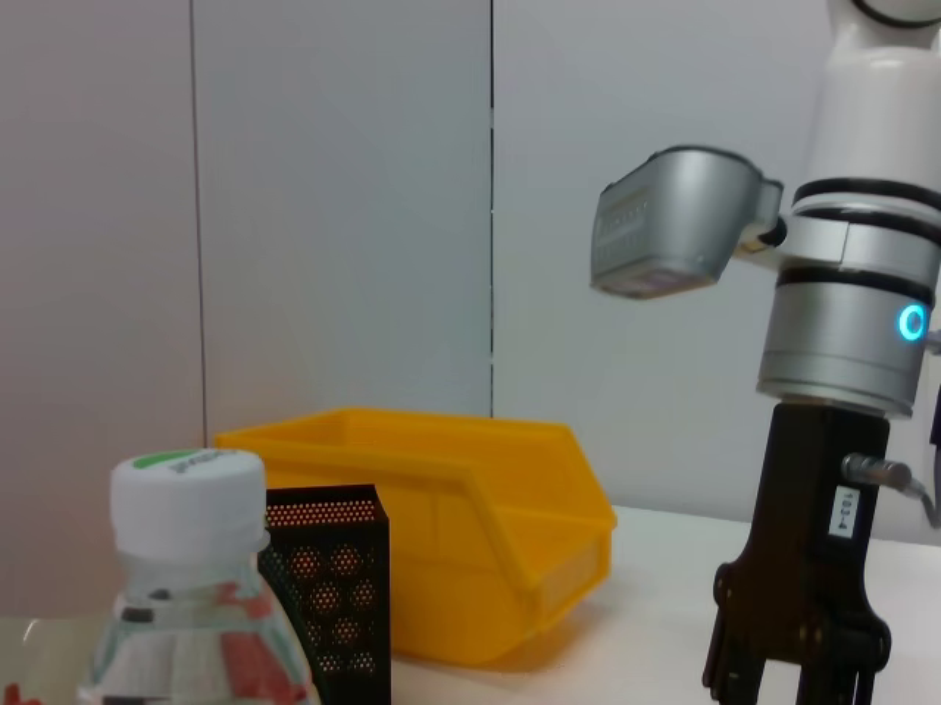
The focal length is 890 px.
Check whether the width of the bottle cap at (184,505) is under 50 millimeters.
yep
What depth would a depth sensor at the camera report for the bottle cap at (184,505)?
~182 millimeters
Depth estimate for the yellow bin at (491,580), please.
~477 millimeters
